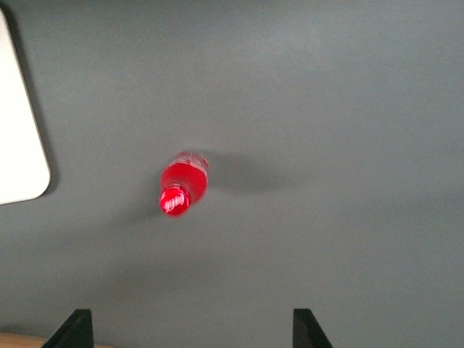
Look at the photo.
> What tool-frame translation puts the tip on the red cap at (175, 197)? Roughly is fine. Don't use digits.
left two centimetres, up three centimetres, forward fifteen centimetres
